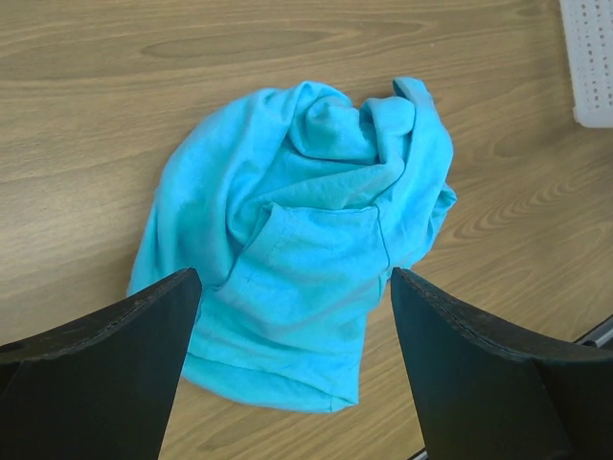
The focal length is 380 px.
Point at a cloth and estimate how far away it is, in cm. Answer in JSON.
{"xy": [297, 195], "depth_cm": 24.4}
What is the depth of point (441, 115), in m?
0.374
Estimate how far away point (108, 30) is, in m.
0.250
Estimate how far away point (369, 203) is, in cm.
25.4
